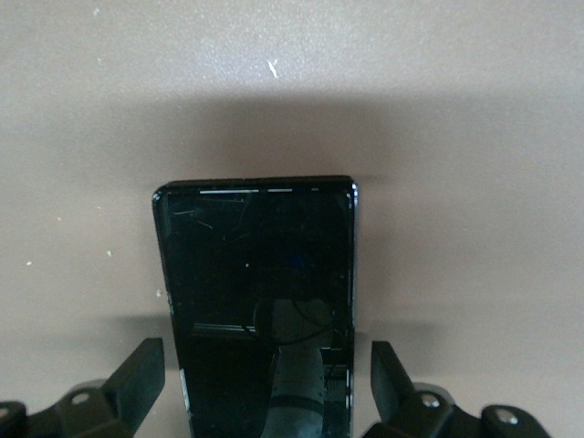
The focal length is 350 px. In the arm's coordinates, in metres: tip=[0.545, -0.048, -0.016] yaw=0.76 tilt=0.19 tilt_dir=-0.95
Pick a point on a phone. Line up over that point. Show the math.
Phone: pixel (258, 251)
Spot straight below the gripper: (271, 348)
Offset right in the picture: about -0.001 m
Offset up in the picture: about 0.059 m
Picture right, in the arm's axes = (cos(yaw), sin(yaw)) = (cos(0.76), sin(0.76)) = (0.725, 0.689)
Picture up, in the arm's axes = (-sin(yaw), cos(yaw)) = (-0.689, 0.725)
Move = offset right * picture right + offset up * picture up = -0.001 * (0.725, 0.689) + 0.059 * (-0.689, 0.725) = (-0.041, 0.042) m
New position = tip + move = (0.545, -0.048) + (-0.041, 0.042) = (0.504, -0.006) m
Distance to move = sqrt((-0.041)^2 + 0.042^2) = 0.059 m
Lined up to begin with (within 0.02 m)? 0.059 >= 0.02, so no
